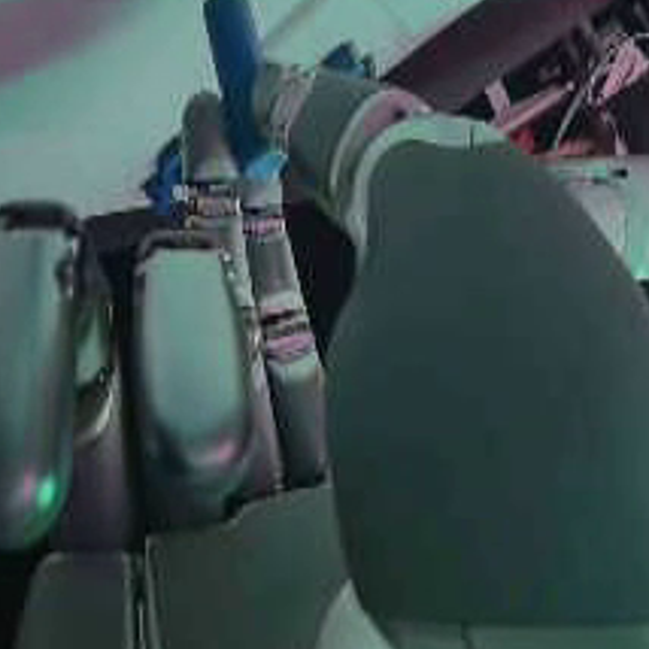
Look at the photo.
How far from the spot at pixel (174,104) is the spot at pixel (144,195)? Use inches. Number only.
4.2
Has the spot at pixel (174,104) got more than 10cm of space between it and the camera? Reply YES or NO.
YES.
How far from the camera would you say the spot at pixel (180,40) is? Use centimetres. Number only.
16.6
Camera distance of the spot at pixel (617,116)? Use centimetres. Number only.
112.7
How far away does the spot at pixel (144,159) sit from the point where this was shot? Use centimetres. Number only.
24.7
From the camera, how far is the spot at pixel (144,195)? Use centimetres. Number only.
30.0
